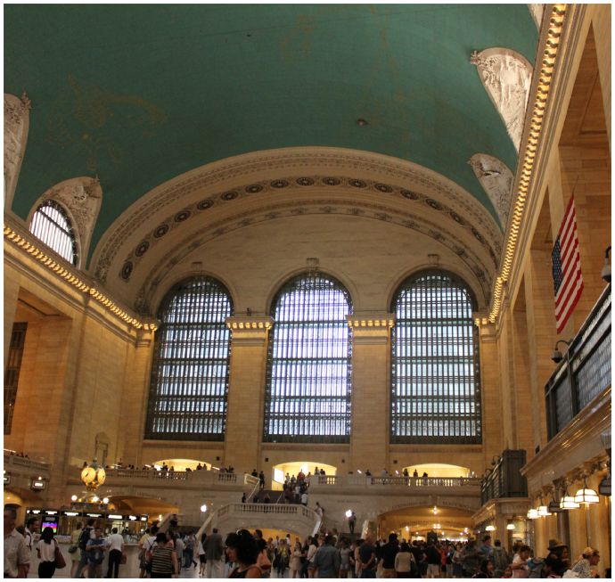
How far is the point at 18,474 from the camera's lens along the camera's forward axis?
2586 cm

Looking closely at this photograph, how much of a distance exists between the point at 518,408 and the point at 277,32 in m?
12.7

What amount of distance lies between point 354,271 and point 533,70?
2017 centimetres

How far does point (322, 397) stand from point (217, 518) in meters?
9.45

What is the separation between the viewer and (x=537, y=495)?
52.8 feet

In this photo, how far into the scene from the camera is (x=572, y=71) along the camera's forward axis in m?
12.3

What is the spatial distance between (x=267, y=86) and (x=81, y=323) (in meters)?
12.2

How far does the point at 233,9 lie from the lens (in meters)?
20.5

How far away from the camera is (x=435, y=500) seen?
2681 centimetres

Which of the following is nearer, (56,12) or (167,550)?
(167,550)

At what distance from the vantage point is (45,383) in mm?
29078

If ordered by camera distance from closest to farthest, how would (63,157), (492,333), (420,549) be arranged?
1. (420,549)
2. (63,157)
3. (492,333)

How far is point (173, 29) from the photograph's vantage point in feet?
69.9

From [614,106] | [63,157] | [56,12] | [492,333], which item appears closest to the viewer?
[614,106]

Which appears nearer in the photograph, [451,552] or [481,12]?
[481,12]

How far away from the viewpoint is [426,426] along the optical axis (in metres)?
32.0

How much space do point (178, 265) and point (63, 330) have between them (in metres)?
7.68

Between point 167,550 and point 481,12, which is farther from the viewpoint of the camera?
point 481,12

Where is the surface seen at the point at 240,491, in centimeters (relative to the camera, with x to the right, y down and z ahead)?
(-241, 717, 2739)

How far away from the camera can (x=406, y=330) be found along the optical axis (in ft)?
110

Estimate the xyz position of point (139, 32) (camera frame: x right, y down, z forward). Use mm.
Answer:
(-4631, -7125, 21125)

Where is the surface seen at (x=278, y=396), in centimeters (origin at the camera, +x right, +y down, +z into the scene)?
(-127, 459, 3347)

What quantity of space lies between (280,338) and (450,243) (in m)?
8.63
